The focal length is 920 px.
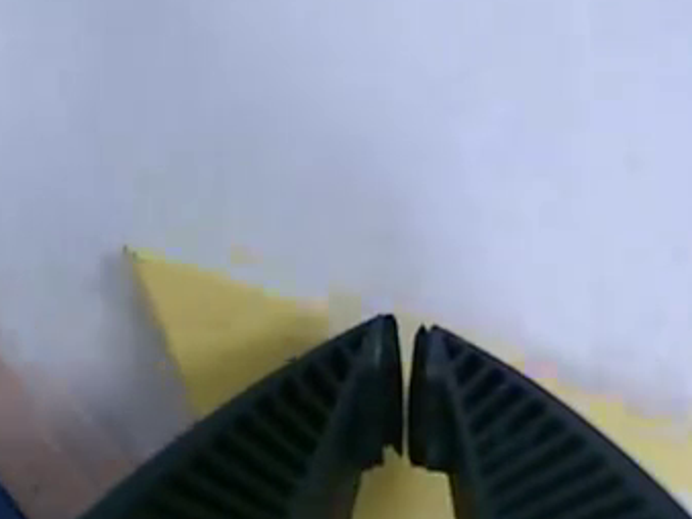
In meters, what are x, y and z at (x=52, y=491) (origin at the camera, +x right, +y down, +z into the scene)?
(-0.045, 0.036, 0.152)

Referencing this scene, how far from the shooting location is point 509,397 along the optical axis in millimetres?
109

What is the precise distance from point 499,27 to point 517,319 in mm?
53

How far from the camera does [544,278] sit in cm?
16.0

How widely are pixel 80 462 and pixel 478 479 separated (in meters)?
0.080

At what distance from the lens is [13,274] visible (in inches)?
6.31

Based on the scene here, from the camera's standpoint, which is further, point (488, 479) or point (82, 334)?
point (82, 334)

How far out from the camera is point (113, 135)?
163mm

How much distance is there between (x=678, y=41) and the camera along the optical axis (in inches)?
6.57

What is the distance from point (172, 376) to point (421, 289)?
0.044m

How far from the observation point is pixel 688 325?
0.159 metres

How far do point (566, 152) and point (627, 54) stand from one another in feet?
0.075

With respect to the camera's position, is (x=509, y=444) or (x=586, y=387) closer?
(x=509, y=444)

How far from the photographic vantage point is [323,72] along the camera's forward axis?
16.4 cm

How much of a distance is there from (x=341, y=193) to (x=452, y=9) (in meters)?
0.040

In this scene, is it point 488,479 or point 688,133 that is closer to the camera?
point 488,479

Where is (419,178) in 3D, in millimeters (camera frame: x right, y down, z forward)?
(13, -14, 162)

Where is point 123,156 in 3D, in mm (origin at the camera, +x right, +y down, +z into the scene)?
(-38, -18, 163)

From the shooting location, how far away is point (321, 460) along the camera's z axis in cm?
10.3

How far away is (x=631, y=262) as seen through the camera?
0.526 ft

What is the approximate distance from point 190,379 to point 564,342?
63mm
